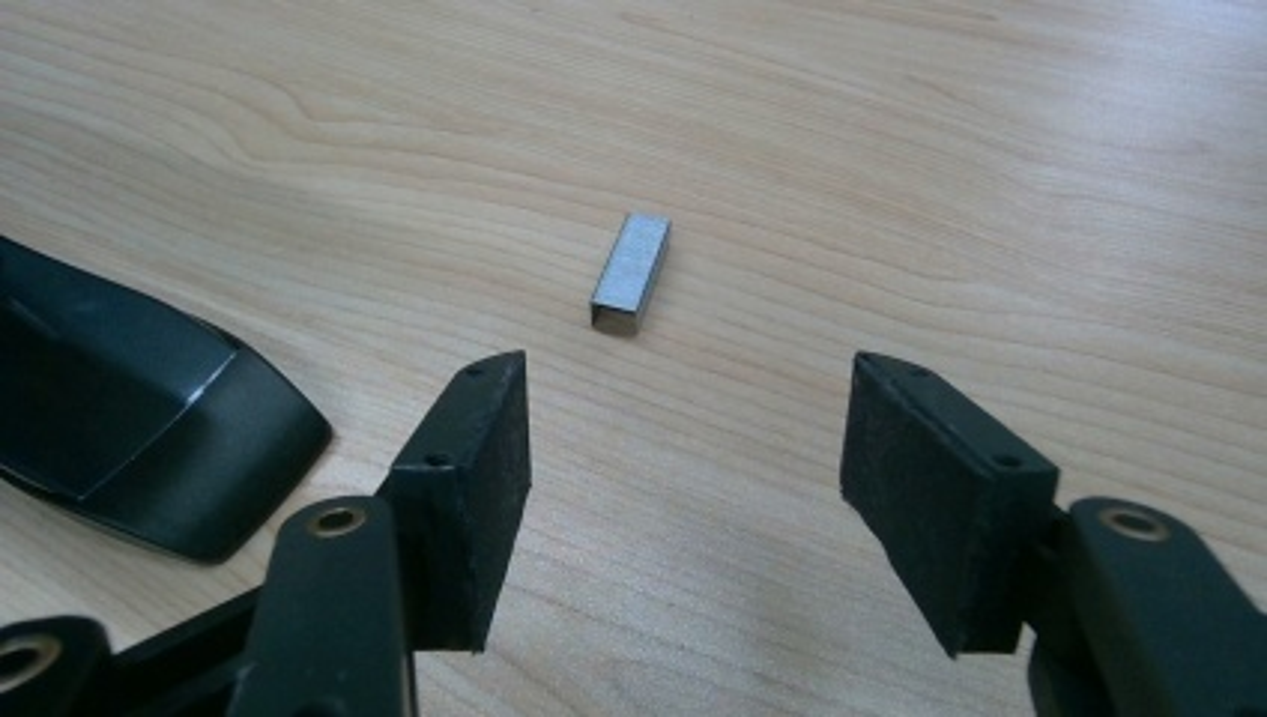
Query: How wide is the silver staple strip, so I know how far to open the claw? [millimetres]
Result: 13 mm
Query: Say the depth of the silver staple strip. [millimetres]
Result: 167 mm
